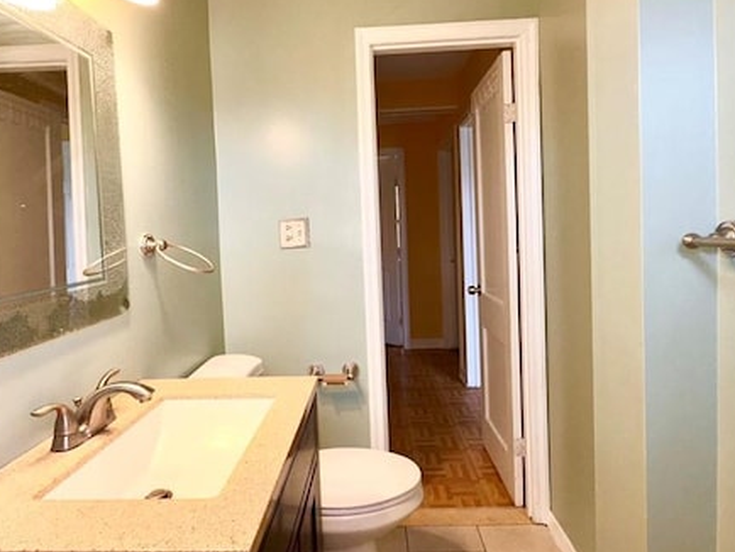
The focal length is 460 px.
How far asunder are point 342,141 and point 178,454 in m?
1.31

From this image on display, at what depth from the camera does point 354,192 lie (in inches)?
75.5

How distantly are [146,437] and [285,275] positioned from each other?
1011mm

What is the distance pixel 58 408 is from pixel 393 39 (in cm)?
170

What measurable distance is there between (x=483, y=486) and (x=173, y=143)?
6.65ft

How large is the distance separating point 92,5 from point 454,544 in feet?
7.01

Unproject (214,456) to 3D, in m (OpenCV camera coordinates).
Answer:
(-0.34, 0.40, 1.05)

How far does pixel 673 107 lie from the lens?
0.98 m

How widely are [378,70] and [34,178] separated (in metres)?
2.77

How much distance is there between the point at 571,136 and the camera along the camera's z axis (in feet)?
5.24

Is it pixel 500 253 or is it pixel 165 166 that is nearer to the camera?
pixel 165 166

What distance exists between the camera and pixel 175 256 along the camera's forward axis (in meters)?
1.53

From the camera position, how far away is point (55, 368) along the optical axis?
3.11 feet

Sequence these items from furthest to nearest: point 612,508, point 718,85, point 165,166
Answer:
1. point 165,166
2. point 612,508
3. point 718,85

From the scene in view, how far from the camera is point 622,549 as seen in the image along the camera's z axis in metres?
1.18

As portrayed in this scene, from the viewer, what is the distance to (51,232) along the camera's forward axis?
3.07 feet

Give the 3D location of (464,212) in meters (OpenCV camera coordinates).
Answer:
(0.71, -0.48, 3.39)

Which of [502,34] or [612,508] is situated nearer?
[612,508]

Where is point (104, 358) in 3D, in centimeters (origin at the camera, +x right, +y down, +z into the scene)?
(-64, 19, 112)

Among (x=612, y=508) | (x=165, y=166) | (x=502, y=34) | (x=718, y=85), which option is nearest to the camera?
(x=718, y=85)

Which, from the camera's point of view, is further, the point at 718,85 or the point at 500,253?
the point at 500,253

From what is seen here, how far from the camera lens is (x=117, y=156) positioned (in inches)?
46.2

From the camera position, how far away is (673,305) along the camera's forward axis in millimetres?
1020
